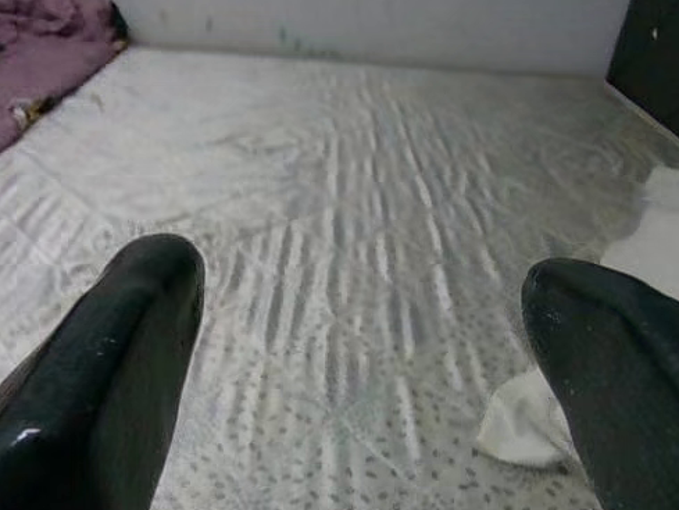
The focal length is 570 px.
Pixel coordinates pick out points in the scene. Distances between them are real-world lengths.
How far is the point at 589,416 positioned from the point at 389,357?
52.3 centimetres

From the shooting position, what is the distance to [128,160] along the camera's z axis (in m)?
0.926

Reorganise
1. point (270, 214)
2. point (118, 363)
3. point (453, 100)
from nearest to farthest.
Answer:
point (118, 363), point (270, 214), point (453, 100)

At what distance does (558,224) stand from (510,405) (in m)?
0.427

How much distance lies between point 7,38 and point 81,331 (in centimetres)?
151.0

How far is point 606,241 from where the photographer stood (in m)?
0.835

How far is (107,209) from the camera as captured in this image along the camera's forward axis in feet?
2.622

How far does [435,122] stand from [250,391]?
30.97 inches

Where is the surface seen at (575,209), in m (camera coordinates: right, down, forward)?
(0.381, -0.075, 0.906)

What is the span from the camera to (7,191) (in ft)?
2.706

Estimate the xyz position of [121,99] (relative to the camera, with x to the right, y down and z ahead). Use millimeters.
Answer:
(-451, -322, 1140)

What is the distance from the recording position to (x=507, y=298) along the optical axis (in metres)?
0.704

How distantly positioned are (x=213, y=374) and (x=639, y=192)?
800mm

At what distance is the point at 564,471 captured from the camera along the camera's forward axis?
19.78 inches

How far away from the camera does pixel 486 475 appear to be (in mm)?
493

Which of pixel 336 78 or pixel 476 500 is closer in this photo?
pixel 476 500

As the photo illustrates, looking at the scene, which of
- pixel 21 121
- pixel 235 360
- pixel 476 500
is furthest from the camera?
pixel 21 121

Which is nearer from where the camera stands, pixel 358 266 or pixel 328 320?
pixel 328 320

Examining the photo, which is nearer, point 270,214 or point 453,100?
point 270,214

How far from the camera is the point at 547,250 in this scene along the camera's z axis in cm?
80.0

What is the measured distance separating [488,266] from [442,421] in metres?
0.282

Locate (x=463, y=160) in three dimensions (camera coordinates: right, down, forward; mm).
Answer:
(225, -173, 1023)

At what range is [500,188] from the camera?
3.094 feet
